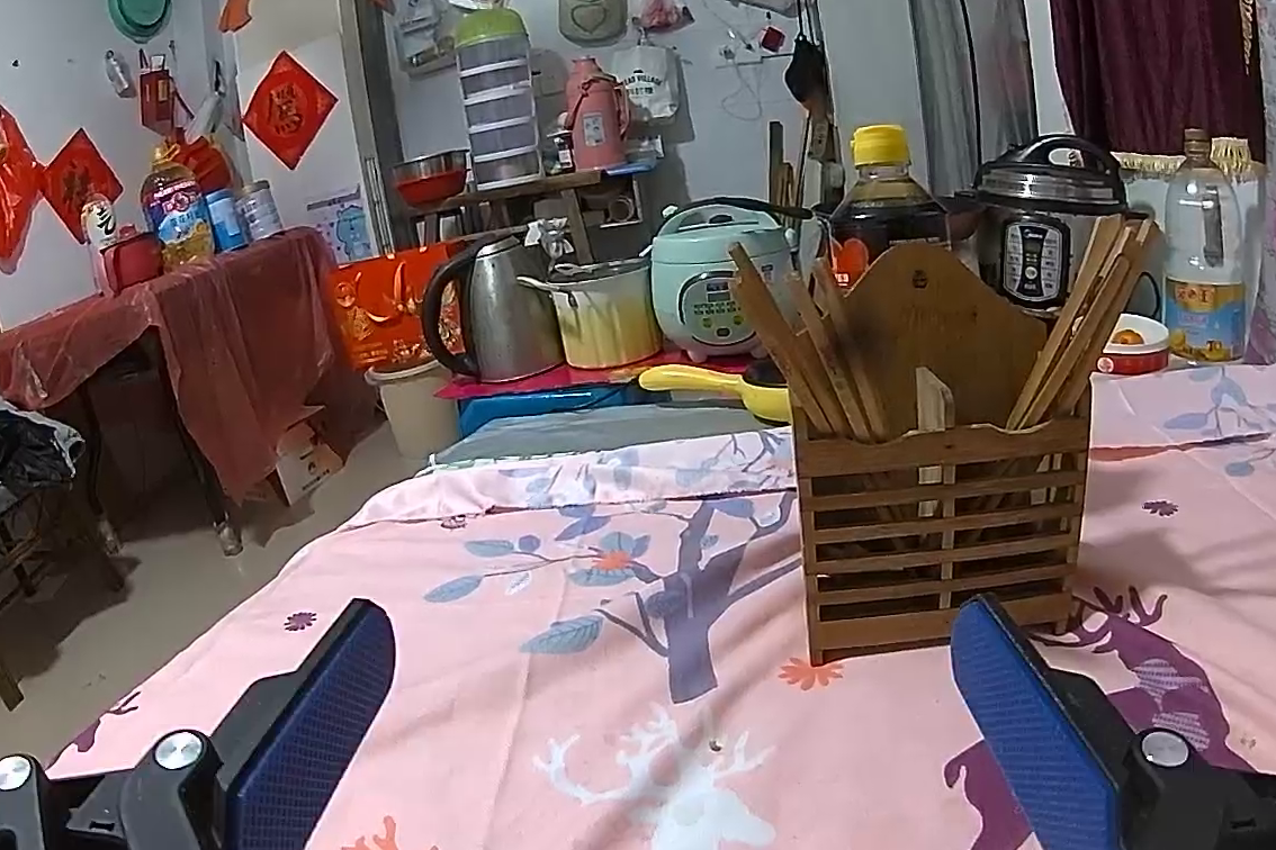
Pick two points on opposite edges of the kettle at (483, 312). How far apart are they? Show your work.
Physical span ≈ 21.0 cm
Edge pixels: (421, 324), (551, 300)
Span in the image = √((551 - 421)² + (324 - 300)²) = 132 px
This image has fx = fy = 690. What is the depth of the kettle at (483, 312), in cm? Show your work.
Distance from the camera = focal length · physical span / span in the image = 690 · 21.0 / 132 = 109.8 cm
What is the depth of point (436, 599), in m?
0.431
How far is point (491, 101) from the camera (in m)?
1.991
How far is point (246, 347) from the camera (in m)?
1.585
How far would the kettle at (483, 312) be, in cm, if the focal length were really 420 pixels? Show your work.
Distance from the camera = focal length · physical span / span in the image = 420 · 21.0 / 132 = 66.8 cm
